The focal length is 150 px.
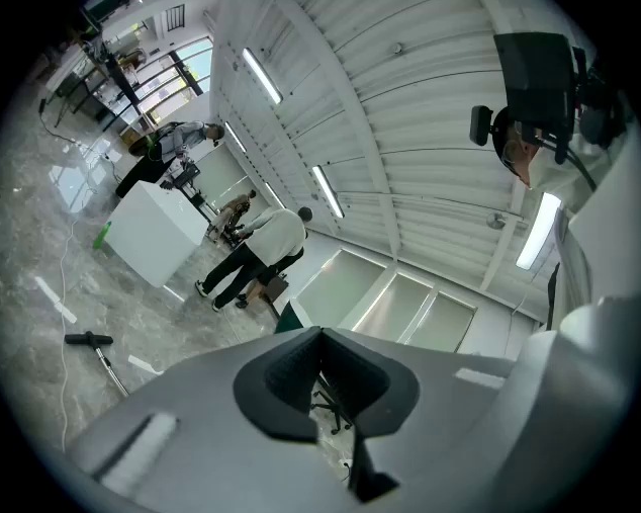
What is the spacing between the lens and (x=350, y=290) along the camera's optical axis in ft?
11.096

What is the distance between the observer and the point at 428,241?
90.07 inches

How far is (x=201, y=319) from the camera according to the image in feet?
3.898

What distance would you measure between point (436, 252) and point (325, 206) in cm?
279.0

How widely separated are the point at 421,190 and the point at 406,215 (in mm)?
556

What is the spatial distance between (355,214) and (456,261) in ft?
7.235

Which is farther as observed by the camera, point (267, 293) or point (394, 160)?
point (267, 293)

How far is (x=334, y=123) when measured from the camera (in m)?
1.831

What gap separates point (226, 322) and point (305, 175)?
333.2 centimetres

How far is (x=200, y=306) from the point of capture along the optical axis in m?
1.332

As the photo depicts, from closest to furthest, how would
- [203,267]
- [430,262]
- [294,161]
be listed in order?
[203,267], [430,262], [294,161]

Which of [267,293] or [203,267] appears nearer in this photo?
[203,267]

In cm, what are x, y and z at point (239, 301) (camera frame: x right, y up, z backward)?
(-135.6, -74.8, -231.9)

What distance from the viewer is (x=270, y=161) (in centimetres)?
421.9

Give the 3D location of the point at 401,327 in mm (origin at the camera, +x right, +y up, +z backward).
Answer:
(1455, -1271, -2408)

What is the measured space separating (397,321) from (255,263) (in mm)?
2560

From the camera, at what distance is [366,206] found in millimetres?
2852

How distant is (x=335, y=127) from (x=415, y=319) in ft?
11.223

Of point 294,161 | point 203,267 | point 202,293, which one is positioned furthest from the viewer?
point 294,161

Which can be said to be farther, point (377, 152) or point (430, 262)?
point (430, 262)

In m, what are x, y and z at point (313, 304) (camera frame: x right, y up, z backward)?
(-0.155, -1.129, -3.521)

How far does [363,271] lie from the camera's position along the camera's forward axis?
3554mm

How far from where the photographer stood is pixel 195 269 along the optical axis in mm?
1795
